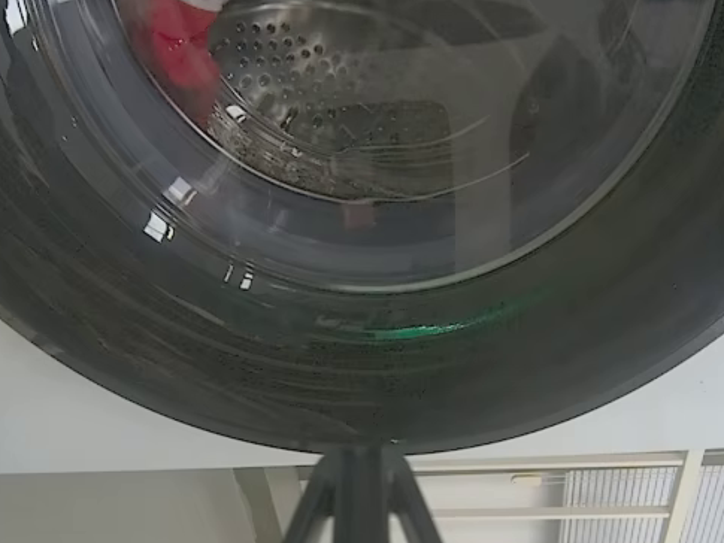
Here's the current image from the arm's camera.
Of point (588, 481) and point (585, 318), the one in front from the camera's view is point (585, 318).
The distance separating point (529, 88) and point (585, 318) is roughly 13 centimetres.
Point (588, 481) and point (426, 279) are 126 centimetres apart.
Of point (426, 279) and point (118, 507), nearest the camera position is point (426, 279).
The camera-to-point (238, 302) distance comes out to 40 centimetres.
